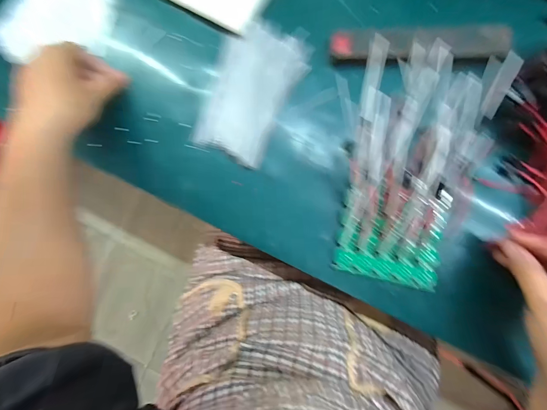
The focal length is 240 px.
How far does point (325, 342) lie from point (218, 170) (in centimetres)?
24.3

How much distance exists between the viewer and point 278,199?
0.980 ft

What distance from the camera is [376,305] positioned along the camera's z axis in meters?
0.284

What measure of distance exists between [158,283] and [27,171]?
95.4 cm

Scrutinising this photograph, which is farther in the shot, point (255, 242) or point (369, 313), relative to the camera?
point (369, 313)

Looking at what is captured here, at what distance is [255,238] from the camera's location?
30.0 cm

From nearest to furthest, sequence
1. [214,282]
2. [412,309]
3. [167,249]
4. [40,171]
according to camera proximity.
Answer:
[40,171]
[412,309]
[214,282]
[167,249]

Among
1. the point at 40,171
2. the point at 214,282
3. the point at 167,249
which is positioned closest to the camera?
the point at 40,171

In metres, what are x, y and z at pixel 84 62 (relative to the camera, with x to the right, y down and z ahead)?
(-0.211, -0.159, 0.273)

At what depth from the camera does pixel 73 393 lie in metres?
0.182

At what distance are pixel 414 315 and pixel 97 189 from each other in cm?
106.7

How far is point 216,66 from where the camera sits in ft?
1.004

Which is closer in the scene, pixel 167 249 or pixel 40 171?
pixel 40 171

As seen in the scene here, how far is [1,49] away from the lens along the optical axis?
306 mm

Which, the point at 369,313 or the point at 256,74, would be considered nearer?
the point at 256,74

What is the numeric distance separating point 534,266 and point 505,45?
225 millimetres

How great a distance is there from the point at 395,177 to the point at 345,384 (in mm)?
232

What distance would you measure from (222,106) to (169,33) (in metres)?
0.130

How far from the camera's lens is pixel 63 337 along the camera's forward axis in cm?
24.0

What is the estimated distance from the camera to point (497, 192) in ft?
0.923

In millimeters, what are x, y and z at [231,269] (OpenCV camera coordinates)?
(-68, 104, 396)

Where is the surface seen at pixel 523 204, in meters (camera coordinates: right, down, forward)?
(0.275, 0.000, 0.269)

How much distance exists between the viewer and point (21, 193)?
0.219 metres
